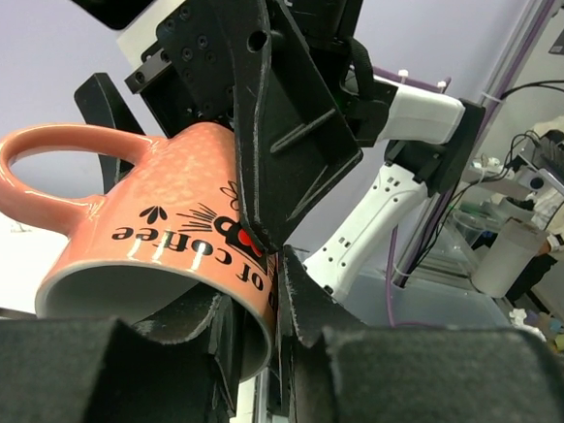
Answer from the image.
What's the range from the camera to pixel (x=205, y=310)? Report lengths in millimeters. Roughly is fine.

86

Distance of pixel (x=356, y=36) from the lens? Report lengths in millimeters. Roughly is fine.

643

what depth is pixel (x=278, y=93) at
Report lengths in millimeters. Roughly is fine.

154

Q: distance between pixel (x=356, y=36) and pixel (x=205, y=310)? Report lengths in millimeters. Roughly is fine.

660

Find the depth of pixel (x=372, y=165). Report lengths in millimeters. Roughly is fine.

761

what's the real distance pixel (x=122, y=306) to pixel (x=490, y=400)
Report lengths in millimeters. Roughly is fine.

125

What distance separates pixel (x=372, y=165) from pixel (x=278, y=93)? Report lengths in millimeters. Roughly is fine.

636

